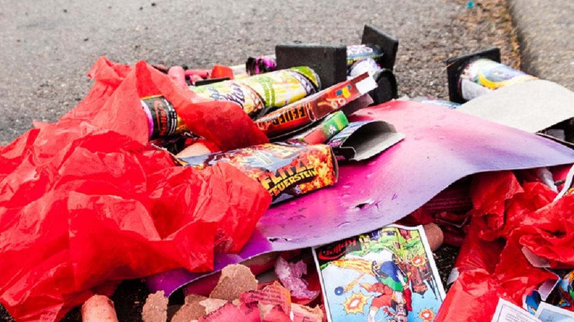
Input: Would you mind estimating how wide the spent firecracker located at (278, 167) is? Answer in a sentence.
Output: A grasp on the spent firecracker located at (278, 167) requires a jaw opening of about 4 cm.
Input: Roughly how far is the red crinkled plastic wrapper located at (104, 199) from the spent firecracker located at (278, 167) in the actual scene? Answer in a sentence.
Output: As the crow flies, the red crinkled plastic wrapper located at (104, 199) to the spent firecracker located at (278, 167) is 13 cm.
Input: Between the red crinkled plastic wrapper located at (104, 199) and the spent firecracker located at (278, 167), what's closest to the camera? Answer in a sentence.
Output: For the red crinkled plastic wrapper located at (104, 199) versus the spent firecracker located at (278, 167), closer to the camera is the red crinkled plastic wrapper.
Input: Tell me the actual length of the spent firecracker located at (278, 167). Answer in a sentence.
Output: The physical length of the spent firecracker located at (278, 167) comes to roughly 12 cm.
